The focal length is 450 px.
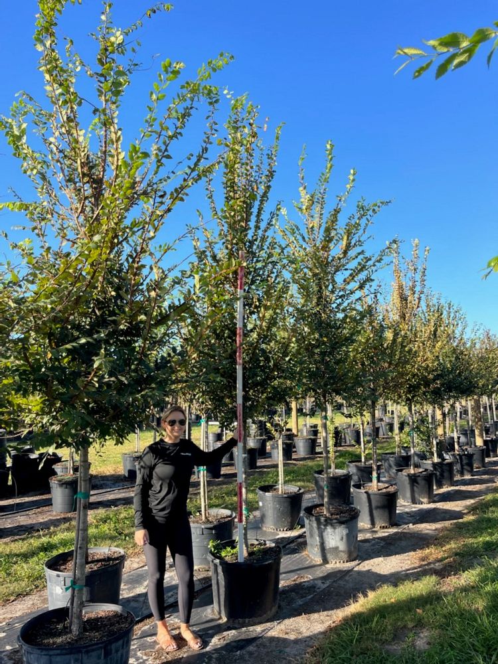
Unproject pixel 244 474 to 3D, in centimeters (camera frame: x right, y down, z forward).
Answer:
(-6, 191, 611)

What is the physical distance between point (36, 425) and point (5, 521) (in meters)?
7.15

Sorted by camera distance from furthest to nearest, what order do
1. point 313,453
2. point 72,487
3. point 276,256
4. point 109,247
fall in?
1. point 313,453
2. point 72,487
3. point 276,256
4. point 109,247

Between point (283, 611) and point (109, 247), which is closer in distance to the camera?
point (109, 247)

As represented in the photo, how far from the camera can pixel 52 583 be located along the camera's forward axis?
434cm

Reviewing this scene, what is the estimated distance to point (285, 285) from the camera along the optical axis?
18.2 ft

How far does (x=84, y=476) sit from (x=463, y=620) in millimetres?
3328

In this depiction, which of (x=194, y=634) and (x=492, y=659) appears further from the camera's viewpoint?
(x=194, y=634)

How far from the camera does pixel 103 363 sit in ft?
8.48

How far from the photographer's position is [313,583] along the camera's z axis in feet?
18.1

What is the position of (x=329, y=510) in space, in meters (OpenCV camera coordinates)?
(1.15, 2.57, 6.52)

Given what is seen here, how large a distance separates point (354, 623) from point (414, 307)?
7.76 m

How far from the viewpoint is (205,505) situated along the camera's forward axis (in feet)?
21.2

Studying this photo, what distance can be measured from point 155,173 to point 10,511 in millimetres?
9192

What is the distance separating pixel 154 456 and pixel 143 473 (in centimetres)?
18

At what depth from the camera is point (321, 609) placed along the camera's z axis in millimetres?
4797

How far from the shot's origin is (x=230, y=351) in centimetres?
523

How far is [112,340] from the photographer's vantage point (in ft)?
11.3

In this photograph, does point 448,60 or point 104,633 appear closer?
point 448,60

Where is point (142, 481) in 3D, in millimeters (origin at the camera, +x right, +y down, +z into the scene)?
(-972, 1365, 4145)

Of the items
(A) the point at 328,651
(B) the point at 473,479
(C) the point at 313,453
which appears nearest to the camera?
(A) the point at 328,651

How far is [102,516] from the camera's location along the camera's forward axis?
28.2 feet

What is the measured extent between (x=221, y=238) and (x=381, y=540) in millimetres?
5394
